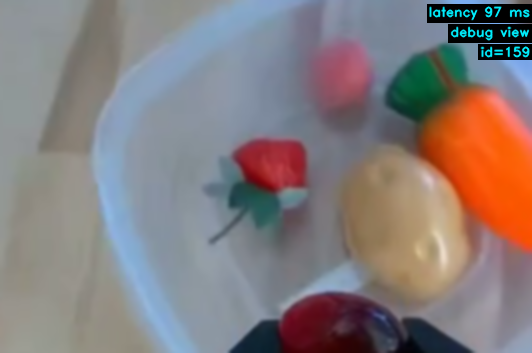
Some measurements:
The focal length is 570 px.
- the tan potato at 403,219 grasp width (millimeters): 44
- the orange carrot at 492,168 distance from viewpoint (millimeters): 195
